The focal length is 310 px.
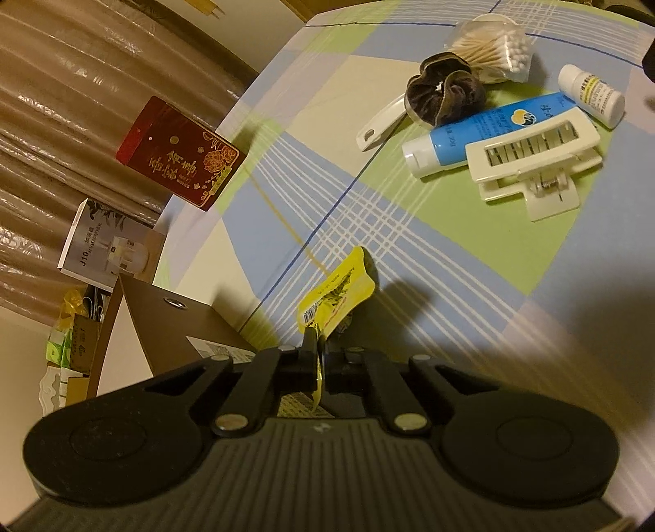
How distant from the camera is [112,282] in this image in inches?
17.50

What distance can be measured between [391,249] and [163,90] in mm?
1402

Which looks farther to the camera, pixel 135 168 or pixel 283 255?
pixel 135 168

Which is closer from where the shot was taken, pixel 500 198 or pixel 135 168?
pixel 500 198

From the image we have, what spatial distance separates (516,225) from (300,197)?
8.00 inches

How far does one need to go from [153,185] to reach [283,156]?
126.7 centimetres

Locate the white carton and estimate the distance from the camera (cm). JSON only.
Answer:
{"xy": [108, 247], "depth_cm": 44.2}

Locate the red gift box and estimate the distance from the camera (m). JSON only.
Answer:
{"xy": [177, 163], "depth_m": 0.376}

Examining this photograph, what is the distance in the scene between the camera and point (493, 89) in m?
0.188

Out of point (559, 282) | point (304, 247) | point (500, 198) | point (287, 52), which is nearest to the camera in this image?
point (559, 282)

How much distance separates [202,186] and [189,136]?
0.256ft

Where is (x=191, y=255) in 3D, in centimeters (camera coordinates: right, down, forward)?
(-19.1, -0.7, 42.3)

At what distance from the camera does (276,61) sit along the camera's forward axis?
0.528m

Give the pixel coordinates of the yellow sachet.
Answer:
(338,292)

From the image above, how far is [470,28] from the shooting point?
0.162m

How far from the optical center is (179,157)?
372mm

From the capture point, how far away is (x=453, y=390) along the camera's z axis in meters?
0.068

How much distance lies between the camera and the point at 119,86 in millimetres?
979

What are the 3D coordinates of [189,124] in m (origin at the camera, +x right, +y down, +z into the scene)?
(-0.178, -0.182, 0.354)

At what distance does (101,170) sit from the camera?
1.111 m
